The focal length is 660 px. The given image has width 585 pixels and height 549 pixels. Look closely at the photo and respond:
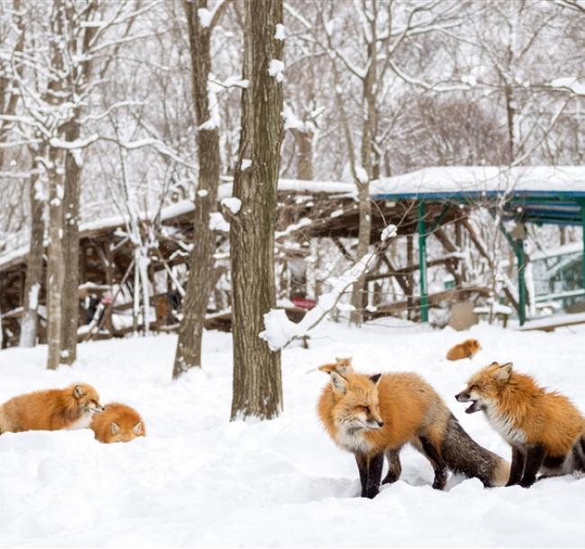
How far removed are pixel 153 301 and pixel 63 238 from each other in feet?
30.5

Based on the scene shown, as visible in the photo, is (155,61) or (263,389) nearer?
(263,389)

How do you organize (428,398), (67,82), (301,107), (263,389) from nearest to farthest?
(428,398) < (263,389) < (67,82) < (301,107)

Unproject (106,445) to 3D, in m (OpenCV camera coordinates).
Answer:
(-1.89, 1.73, 6.66)

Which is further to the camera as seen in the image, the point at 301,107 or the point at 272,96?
the point at 301,107

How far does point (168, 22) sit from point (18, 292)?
14.6 m

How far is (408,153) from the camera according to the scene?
33250 mm

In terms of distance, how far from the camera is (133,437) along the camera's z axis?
7449 mm

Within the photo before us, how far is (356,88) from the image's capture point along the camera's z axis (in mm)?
33250

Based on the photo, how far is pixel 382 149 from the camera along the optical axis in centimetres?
3150

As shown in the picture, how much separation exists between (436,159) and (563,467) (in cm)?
2823

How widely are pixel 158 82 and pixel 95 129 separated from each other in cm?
392

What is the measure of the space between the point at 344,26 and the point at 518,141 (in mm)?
9103

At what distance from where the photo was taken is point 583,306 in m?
18.1

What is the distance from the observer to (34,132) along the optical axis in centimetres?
2102

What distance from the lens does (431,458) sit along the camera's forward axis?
4980mm

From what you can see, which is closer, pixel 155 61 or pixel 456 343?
pixel 456 343

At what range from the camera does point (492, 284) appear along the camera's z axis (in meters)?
19.1

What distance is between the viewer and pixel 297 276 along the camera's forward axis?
20984 mm

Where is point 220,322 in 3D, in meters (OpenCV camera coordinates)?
(-2.47, 1.66, 22.64)

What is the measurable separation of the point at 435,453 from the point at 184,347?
899 centimetres

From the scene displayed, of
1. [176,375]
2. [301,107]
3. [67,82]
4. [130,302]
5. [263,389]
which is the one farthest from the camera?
[301,107]

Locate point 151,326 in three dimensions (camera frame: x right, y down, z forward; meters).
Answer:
(-5.69, 2.09, 26.48)
